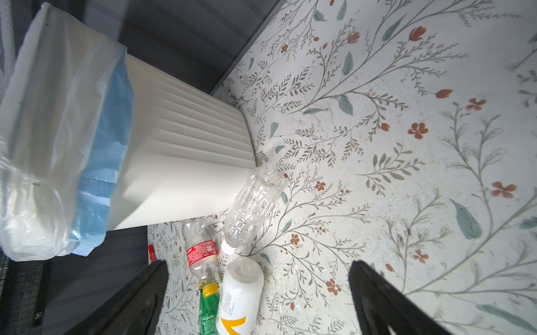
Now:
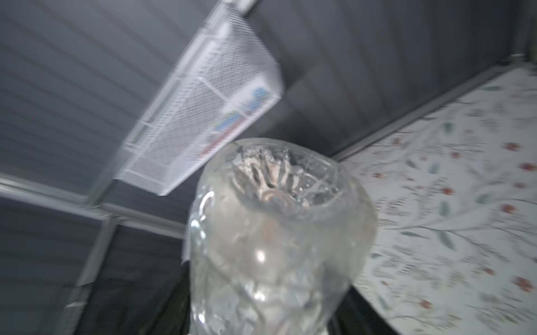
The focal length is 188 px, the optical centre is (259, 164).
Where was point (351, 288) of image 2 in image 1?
on the gripper
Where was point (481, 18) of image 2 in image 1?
out of view
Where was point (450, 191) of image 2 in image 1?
[359, 32]
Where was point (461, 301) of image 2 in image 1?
[356, 169]
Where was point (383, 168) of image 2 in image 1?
[291, 33]
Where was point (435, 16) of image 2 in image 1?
out of view
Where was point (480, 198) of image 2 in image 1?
[391, 27]
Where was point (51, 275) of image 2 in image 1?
out of view
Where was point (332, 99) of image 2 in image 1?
out of view
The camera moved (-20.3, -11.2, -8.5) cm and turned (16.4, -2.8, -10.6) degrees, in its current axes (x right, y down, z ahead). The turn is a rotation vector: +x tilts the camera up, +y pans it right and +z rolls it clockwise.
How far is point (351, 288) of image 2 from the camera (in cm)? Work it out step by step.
Match in image 1: it moves with the camera, so can't triangulate
Depth ≈ 7.2 cm
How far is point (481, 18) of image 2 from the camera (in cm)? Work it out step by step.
Match in image 1: out of view, so can't triangulate
Depth ≈ 34.1 cm
